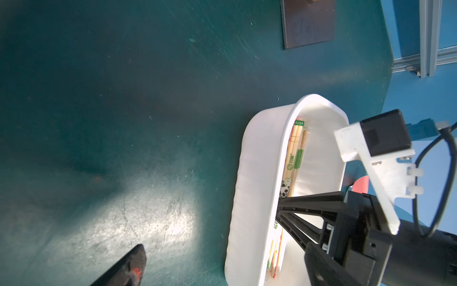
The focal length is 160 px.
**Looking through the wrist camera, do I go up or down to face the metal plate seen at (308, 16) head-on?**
Up.

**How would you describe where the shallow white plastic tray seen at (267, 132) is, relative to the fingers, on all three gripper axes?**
Right 1.5 in; up 1.4 in; forward 2.9 in.

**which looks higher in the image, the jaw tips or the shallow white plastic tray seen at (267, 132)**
The shallow white plastic tray seen at (267, 132).

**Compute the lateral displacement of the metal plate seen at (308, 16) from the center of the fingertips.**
Right 4.4 in.

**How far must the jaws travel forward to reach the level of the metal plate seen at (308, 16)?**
8.1 in.

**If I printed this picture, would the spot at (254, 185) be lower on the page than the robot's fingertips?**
No.

